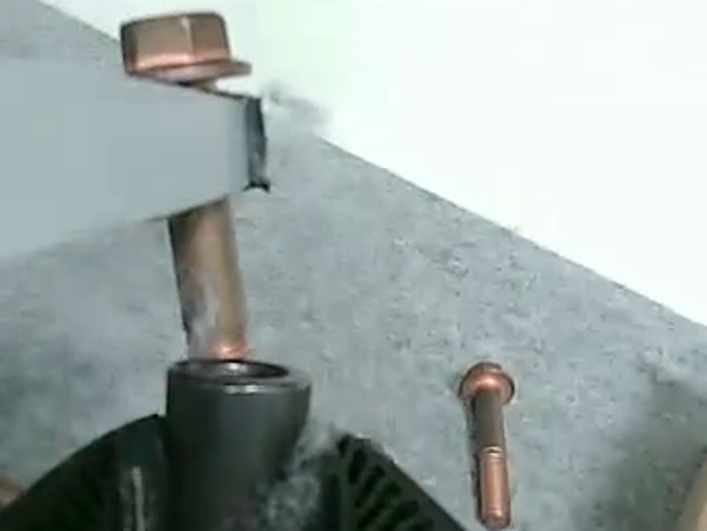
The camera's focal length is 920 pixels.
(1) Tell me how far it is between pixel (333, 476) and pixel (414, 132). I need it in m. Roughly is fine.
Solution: 0.43
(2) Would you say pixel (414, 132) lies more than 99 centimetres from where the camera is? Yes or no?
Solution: No
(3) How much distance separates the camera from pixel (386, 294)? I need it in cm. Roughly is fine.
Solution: 42
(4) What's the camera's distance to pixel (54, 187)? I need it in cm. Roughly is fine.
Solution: 8
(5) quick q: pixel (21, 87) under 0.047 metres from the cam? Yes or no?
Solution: No
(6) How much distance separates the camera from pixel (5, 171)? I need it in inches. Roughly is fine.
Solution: 3
